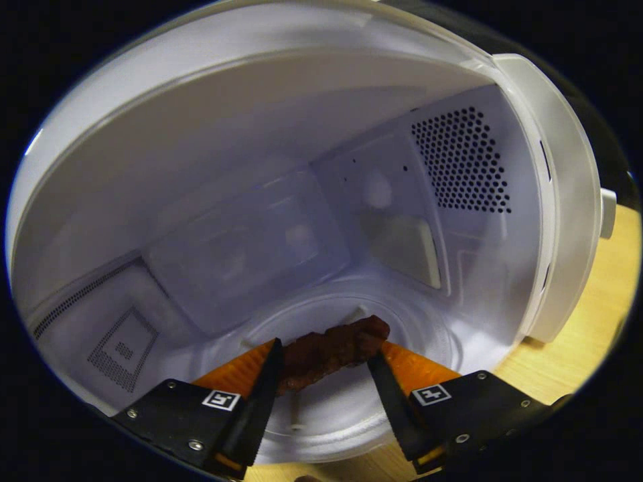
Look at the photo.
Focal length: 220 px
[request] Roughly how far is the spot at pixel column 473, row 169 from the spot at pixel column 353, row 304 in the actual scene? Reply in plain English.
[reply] The direct distance between the spot at pixel column 473, row 169 and the spot at pixel column 353, row 304 works out to 19.5cm.
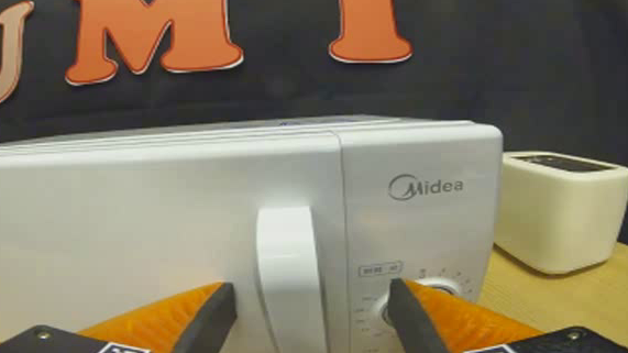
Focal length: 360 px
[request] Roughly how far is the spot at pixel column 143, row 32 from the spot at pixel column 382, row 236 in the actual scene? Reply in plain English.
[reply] The direct distance between the spot at pixel column 143, row 32 and the spot at pixel column 382, row 236 works out to 68.0cm.
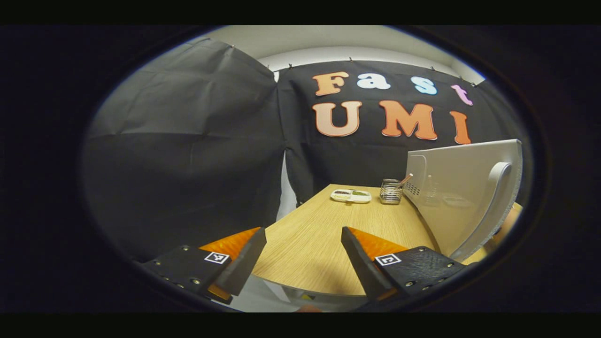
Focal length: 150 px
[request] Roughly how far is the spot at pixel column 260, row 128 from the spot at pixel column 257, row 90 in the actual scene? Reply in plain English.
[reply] The direct distance between the spot at pixel column 260, row 128 and the spot at pixel column 257, row 90 works out to 31.2cm.
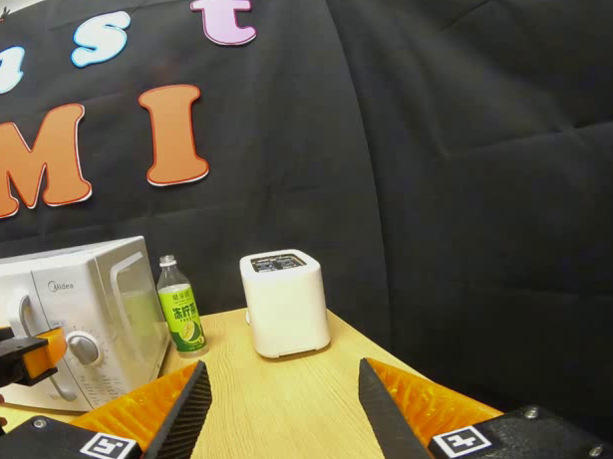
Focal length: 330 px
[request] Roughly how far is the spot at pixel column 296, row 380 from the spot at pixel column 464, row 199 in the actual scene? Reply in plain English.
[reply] The direct distance between the spot at pixel column 296, row 380 and the spot at pixel column 464, row 199 works out to 56.1cm.
